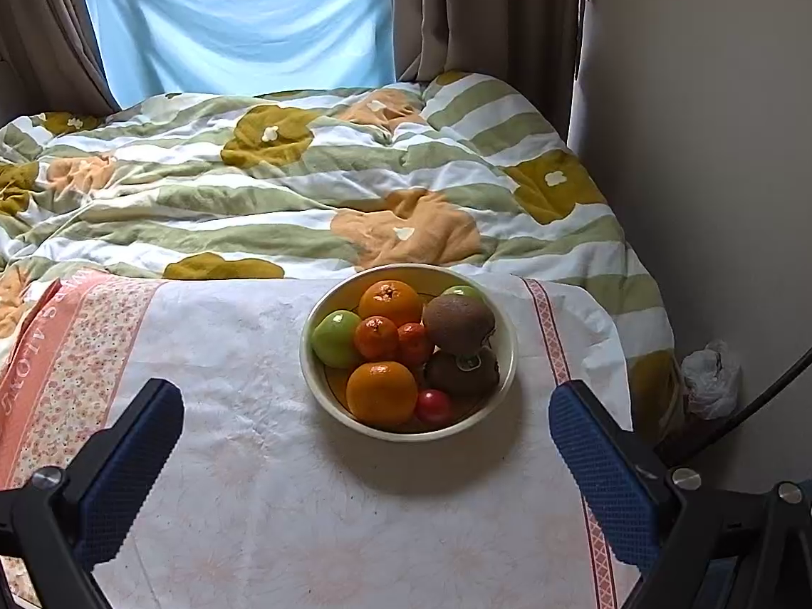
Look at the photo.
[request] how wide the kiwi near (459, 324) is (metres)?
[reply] 0.057 meters or so.
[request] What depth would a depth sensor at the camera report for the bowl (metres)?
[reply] Approximately 0.460 meters.
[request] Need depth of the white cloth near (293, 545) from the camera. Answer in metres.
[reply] 0.288 meters, roughly.
